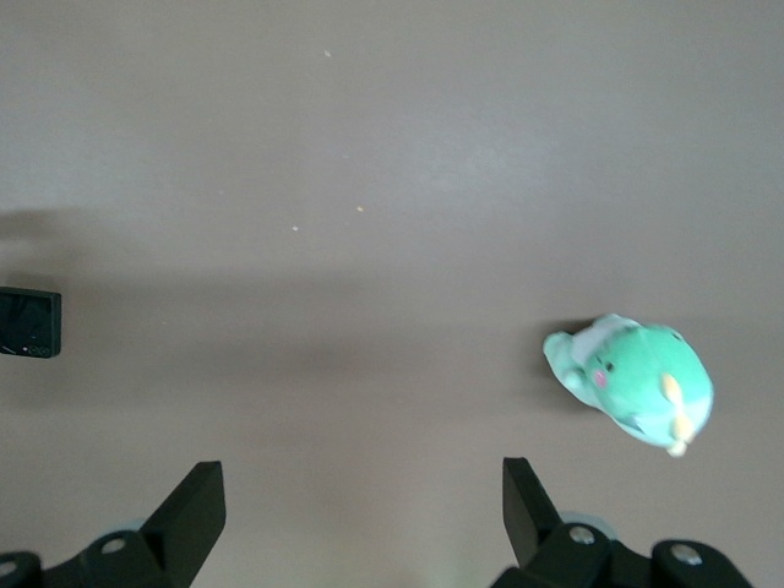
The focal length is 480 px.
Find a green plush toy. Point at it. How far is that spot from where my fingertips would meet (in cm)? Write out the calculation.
Where the fingertips would meet: pixel (363, 468), depth: about 16.4 cm
Green plush toy: pixel (632, 370), depth: about 42.4 cm
Ahead = object depth - fingertip depth = 42.4 - 16.4 = 26.0 cm
Right of the fingertips: about 22.5 cm
Down from the fingertips: about 0.7 cm
Straight-line distance = sqrt(ahead^2 + right^2 + down^2) = sqrt(26.0^2 + 22.5^2 + 0.7^2) = 34.4 cm
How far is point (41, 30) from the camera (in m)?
0.533
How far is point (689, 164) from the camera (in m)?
0.552
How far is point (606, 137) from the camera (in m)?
0.548
